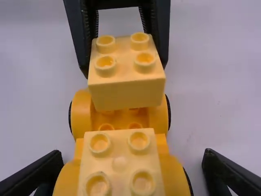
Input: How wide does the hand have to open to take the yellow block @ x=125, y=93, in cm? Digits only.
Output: 3.2
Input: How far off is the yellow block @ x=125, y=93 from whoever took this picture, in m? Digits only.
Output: 0.070
